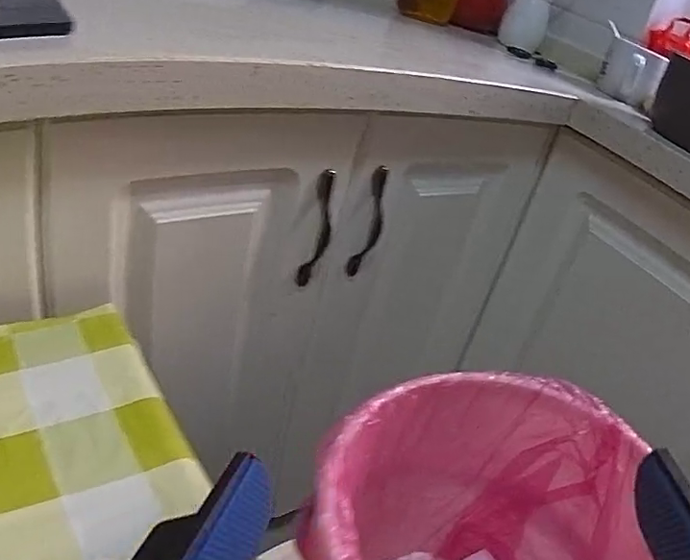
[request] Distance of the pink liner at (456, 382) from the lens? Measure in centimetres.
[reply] around 37.1 cm
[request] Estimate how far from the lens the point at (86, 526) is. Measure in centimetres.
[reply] around 29.9 cm
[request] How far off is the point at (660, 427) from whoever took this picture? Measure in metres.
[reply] around 0.646 m
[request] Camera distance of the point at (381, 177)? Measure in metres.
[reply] around 0.595 m
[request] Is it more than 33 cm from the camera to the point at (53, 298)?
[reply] yep
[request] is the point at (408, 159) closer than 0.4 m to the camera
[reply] nope
